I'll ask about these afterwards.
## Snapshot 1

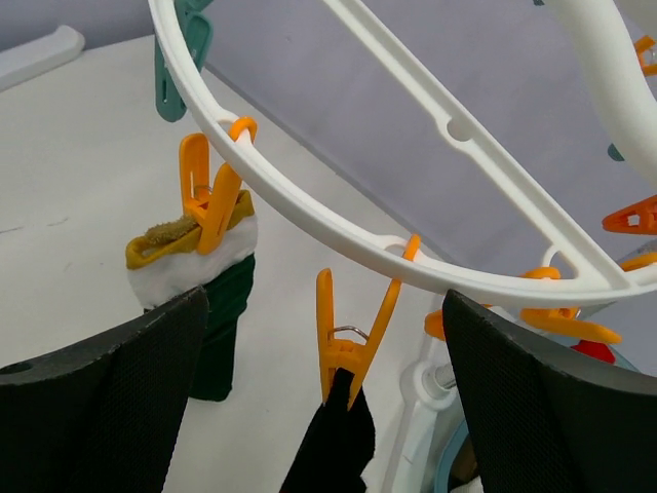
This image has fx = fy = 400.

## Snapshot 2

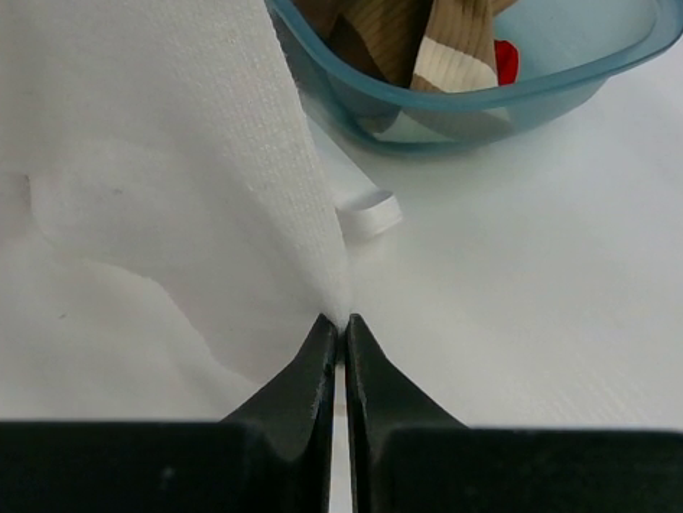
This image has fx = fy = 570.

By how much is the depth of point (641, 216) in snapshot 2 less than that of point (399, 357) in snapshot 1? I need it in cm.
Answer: 10.9
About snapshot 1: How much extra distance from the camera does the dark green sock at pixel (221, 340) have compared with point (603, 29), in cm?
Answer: 12.4
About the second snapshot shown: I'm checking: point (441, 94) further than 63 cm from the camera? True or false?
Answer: false
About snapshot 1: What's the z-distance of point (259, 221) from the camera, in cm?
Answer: 49.7
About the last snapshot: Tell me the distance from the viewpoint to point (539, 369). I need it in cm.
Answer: 28.4
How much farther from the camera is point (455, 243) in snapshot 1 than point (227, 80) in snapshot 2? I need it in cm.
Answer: 48.4
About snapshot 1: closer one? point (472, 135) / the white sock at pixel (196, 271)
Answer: point (472, 135)
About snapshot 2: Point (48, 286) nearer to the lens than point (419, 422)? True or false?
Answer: false
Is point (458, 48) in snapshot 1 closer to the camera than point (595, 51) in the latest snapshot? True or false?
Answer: false
